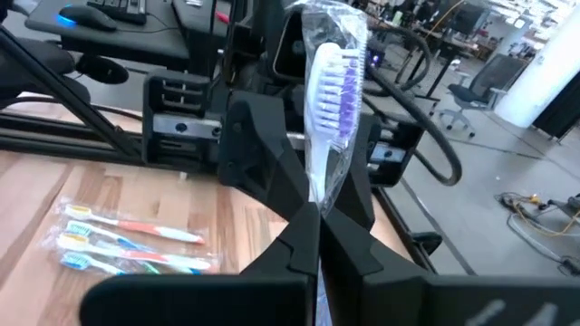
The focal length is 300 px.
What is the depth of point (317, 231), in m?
0.080
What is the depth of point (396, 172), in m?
0.227
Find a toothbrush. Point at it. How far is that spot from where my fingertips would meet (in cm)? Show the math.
Where the fingertips would meet: pixel (318, 214), depth ≈ 10.9 cm
Toothbrush: pixel (334, 100), depth ≈ 10.7 cm
Ahead = object depth - fingertip depth = 10.7 - 10.9 = -0.2 cm
Right of the fingertips ≈ 0.6 cm
Down from the fingertips ≈ -4.2 cm
Distance = sqrt(ahead^2 + right^2 + down^2) = sqrt((-0.2)^2 + 0.6^2 + (-4.2)^2) = 4.2 cm
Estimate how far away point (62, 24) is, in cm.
70.3
